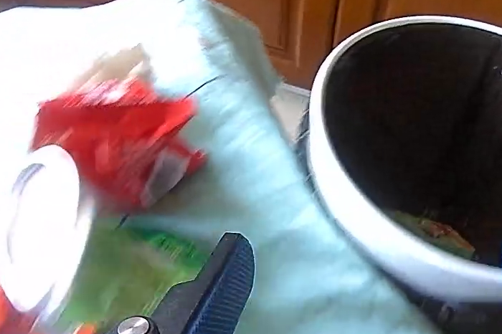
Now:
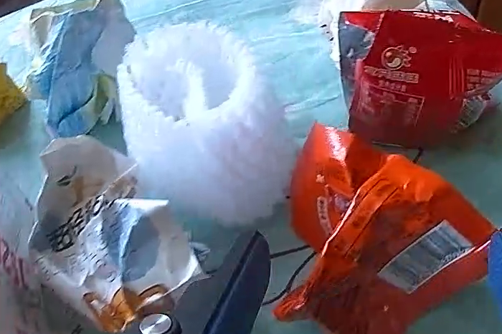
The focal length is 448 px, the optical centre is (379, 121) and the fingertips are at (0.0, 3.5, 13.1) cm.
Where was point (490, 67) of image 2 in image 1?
[145, 137]
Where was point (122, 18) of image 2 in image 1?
out of view
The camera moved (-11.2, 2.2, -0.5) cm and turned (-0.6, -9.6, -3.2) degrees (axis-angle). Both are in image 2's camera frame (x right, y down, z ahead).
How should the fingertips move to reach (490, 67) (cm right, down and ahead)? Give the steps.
Same point in image 1: (145, 137)
Lens distortion: too large to triangulate
Depth ≈ 17.7 cm
Right of the camera = (x - centre x) · depth / focal length = (490 - 379) · 17.7 / 448 = 4.4 cm
Down from the camera = (y - centre y) · depth / focal length = (67 - 121) · 17.7 / 448 = -2.1 cm
From the fingertips = (right, down, depth) - fingertips = (4.4, -2.1, 17.7) - (0.0, 3.5, 13.1) = (4.4, -5.6, 4.6) cm
Between the fingers? no
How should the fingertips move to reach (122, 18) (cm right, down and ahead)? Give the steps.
Same point in image 1: out of view, so can't triangulate
Depth ≈ 19.1 cm
Right of the camera ≈ -12.8 cm
Down from the camera ≈ -5.2 cm
From the fingertips = (right, down, depth) - fingertips = (-12.8, -5.2, 19.1) - (0.0, 3.5, 13.1) = (-12.8, -8.7, 6.0) cm
Between the fingers? no
